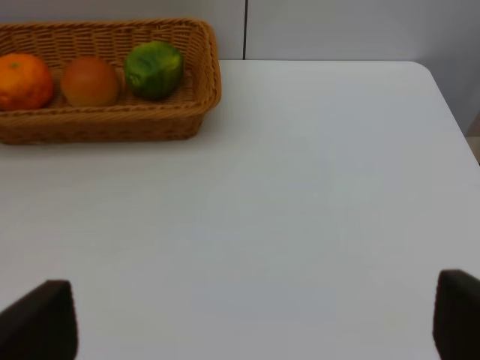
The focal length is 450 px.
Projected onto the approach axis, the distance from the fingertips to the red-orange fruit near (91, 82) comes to 41.3 cm.
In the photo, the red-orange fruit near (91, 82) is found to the left of the gripper.
